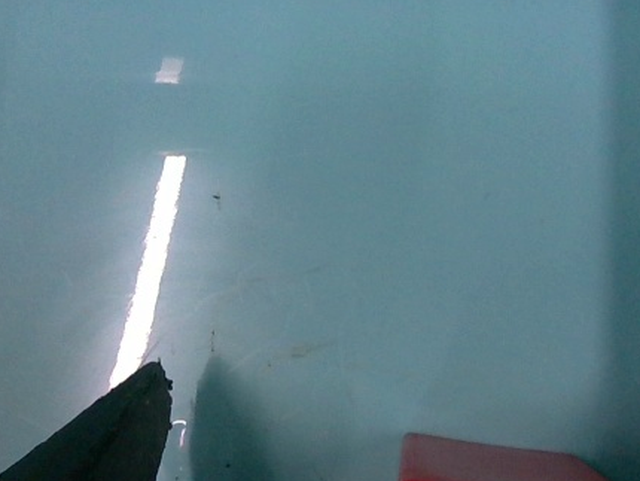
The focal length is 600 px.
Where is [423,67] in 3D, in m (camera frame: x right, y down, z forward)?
(0.021, -0.034, 0.119)

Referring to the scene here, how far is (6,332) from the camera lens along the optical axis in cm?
12.4

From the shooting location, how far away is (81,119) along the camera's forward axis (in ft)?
0.424

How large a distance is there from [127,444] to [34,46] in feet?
0.305

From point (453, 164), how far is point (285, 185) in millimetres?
33

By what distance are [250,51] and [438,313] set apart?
0.066m

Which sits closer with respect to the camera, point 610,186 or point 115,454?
point 115,454

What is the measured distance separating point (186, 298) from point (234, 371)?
0.68 inches

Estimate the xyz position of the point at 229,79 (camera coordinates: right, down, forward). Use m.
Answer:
(-0.019, -0.033, 0.125)

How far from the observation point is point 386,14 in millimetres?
122

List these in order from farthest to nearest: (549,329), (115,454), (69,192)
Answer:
(69,192), (549,329), (115,454)

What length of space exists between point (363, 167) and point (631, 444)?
70 millimetres

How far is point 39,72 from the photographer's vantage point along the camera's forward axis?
0.133 m

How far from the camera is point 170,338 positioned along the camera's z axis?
0.385ft

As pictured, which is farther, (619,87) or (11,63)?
(11,63)

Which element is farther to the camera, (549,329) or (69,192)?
(69,192)

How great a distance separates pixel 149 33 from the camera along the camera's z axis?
0.130 m

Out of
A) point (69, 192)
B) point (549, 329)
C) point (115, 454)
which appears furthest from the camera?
point (69, 192)

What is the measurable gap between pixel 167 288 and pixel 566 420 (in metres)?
0.079

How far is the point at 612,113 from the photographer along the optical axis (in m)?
0.111

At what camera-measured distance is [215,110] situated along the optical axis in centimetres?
12.4

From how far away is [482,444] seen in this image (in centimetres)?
10.3

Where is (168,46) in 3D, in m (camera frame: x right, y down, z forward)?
(-0.032, -0.041, 0.129)
